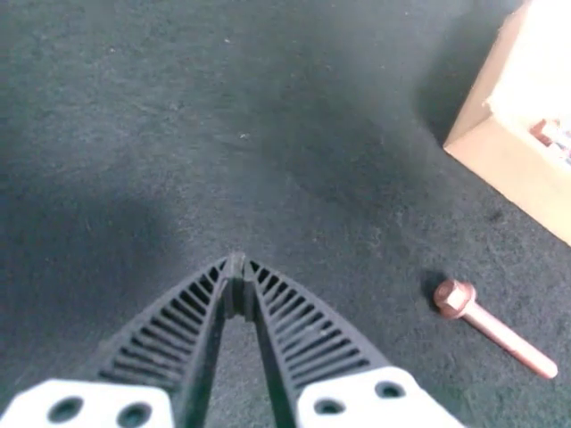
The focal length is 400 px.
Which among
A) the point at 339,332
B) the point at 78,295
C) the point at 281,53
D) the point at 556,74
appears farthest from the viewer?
the point at 556,74

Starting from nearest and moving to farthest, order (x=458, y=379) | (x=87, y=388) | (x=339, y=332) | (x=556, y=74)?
(x=87, y=388)
(x=339, y=332)
(x=458, y=379)
(x=556, y=74)

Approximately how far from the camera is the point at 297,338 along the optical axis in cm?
9.2

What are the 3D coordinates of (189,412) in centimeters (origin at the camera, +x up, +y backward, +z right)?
(-4.0, -7.9, -1.7)

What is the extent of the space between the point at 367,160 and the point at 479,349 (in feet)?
0.347

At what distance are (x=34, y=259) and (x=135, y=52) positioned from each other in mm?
106

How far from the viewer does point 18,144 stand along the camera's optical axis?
15.9 cm

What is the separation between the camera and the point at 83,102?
0.575 feet

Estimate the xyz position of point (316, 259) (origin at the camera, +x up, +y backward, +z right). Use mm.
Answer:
(-24, -183, 18)

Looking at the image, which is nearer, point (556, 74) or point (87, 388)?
point (87, 388)

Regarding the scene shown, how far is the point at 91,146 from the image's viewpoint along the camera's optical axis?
0.170 m

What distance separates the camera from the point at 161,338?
0.091m

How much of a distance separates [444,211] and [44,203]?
18.8 cm

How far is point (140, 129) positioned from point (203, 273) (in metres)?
0.092

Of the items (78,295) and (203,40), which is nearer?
(78,295)

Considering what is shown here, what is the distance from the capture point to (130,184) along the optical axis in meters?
0.169

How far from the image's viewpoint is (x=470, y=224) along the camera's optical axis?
0.716 feet

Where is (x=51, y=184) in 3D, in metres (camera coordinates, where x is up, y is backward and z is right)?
(0.009, -0.158, -0.087)

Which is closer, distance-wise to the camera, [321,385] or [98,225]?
[321,385]

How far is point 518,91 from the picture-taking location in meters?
0.262

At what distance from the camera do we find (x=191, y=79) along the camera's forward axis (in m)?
0.199

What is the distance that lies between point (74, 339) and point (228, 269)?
69 millimetres

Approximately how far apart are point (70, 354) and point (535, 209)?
0.794ft
